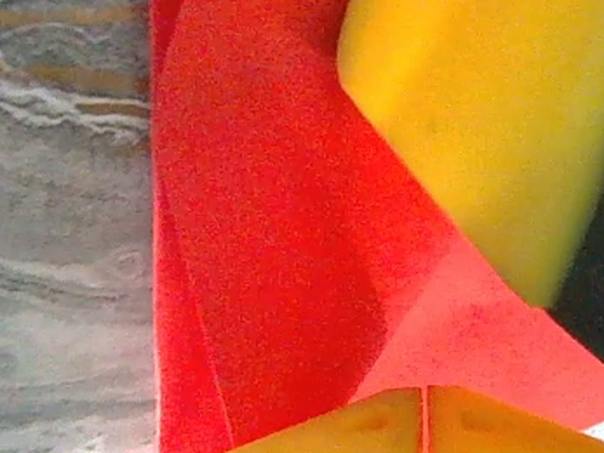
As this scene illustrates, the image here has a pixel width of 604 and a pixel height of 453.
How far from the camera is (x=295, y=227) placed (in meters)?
0.090

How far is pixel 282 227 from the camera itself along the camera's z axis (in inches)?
3.48

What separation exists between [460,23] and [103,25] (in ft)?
0.110

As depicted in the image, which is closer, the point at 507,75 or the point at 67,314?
the point at 507,75

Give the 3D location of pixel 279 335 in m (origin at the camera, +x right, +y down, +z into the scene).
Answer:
(-0.003, 0.015, 0.096)

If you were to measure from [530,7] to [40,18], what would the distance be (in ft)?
0.142

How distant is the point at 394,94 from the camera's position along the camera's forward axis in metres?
0.069

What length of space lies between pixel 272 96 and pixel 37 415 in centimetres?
4.5

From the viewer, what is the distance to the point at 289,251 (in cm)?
9.1

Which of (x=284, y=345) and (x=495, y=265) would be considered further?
(x=284, y=345)

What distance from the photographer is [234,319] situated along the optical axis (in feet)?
0.299

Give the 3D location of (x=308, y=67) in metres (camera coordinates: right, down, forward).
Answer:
(0.001, -0.018, 0.079)

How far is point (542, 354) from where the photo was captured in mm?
143

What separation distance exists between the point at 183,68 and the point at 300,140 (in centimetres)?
1.8

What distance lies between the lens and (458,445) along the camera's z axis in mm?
72

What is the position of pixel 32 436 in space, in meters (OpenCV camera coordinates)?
(-0.031, 0.024, 0.087)

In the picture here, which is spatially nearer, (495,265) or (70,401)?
(495,265)

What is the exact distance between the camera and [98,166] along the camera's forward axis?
7.4 cm

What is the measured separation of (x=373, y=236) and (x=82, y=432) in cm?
4.4

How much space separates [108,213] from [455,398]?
0.149 ft

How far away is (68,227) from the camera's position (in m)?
0.075
